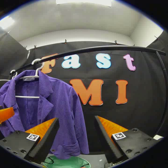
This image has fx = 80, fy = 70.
Q1. Give me the difference in range between the spot at pixel <52, 38> and the spot at pixel <86, 51>, the first being farther. Give it in cm.
A1. 118.4

Q2. Depth of the spot at pixel <80, 132> from the viewer (cm)?
A2. 34.0

Q3. what is distance of the spot at pixel <136, 96> to the camera
Give it in cm.
A3. 78.1

Q4. Estimate depth: the spot at pixel <113, 98>. Give it in cm.
A4. 79.2

Q5. What depth would a depth sensor at the camera report for the spot at pixel <99, 48> (cm)?
A5. 21.6

Q6. Kindly provide the distance between the spot at pixel <86, 51> and the spot at pixel <80, 132>. Give it in cm.
A6. 44.8

